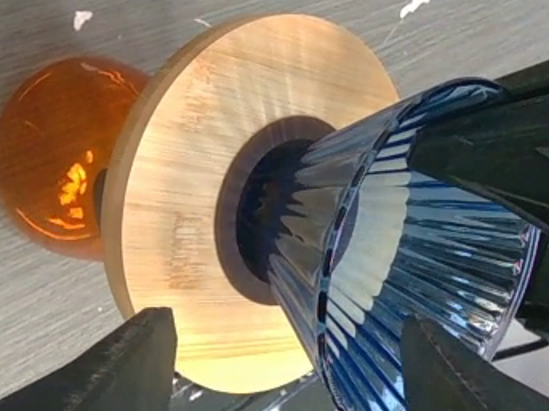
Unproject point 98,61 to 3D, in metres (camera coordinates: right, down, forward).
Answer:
(-0.076, -0.062, 0.306)

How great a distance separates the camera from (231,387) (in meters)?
0.215

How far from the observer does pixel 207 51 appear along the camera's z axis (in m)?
0.185

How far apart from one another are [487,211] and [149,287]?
0.335 feet

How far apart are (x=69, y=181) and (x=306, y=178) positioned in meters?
0.152

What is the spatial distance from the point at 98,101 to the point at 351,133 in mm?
155

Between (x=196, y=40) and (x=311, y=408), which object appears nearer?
(x=196, y=40)

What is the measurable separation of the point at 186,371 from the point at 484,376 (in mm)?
117

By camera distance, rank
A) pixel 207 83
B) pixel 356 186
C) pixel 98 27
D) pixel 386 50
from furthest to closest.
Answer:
pixel 386 50 → pixel 98 27 → pixel 207 83 → pixel 356 186

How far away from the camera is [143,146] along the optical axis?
178mm

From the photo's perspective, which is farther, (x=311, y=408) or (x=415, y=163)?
(x=311, y=408)

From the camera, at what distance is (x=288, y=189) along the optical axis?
0.597ft

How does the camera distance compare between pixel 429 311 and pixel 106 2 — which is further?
pixel 106 2

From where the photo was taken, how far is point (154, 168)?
0.182 meters

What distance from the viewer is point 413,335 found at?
0.436 feet

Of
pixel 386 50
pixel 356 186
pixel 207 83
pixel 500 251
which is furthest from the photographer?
pixel 386 50

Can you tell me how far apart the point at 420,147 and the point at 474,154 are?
0.015m

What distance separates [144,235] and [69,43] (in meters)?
0.156

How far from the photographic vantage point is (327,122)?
0.221 m

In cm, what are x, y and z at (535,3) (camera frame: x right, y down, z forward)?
(21.0, -16.2, 55.9)

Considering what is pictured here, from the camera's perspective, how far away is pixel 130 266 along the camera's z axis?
0.598 feet

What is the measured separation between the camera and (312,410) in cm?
46.7

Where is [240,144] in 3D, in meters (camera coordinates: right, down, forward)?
(-0.009, -0.017, 0.199)
